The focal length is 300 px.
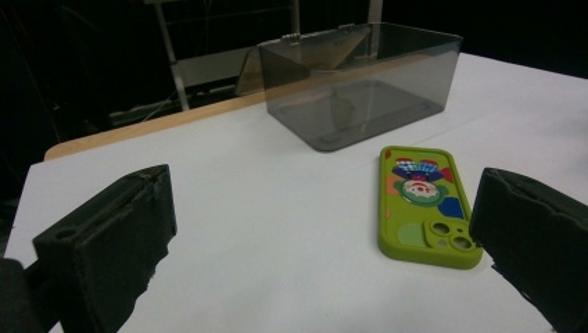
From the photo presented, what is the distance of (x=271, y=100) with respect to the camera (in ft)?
1.426

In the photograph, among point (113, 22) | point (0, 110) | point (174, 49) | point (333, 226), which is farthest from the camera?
point (174, 49)

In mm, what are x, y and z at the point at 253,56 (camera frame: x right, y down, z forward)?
(-62, -167, 454)

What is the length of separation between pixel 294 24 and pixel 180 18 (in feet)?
2.096

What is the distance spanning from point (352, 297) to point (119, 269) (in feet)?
0.582

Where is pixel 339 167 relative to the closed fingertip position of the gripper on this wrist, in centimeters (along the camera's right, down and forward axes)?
(4.0, -0.7, 22.3)

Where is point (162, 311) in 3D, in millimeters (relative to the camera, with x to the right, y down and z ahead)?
(-91, 100, 207)

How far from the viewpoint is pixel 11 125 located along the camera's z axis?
1.052 m

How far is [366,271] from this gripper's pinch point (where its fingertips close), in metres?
0.139

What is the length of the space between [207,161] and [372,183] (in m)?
0.193

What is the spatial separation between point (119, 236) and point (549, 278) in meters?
0.094

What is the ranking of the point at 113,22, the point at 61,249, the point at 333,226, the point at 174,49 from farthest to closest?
the point at 174,49 > the point at 113,22 > the point at 333,226 > the point at 61,249

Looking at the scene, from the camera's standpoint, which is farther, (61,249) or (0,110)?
(0,110)

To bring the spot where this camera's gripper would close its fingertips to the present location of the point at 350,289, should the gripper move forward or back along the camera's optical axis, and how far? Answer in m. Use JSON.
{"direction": "forward", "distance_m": 0.100}

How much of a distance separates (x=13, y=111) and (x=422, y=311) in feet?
4.543

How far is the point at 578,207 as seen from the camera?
0.212 ft

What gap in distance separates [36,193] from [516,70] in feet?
2.517

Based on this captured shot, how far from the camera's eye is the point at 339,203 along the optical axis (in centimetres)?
28.8

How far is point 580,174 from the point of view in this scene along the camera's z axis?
11.99 inches

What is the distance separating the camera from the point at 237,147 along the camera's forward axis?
38.4cm

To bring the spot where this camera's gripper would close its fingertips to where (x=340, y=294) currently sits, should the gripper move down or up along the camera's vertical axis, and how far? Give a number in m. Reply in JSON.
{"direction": "down", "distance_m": 0.082}

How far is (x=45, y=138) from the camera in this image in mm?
1125

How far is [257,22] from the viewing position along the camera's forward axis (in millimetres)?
1864

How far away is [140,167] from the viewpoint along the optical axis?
0.357 metres

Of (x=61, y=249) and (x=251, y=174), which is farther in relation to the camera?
(x=251, y=174)

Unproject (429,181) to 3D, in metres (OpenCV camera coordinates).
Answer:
(0.131, 0.014, 0.290)

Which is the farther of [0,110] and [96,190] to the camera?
[0,110]
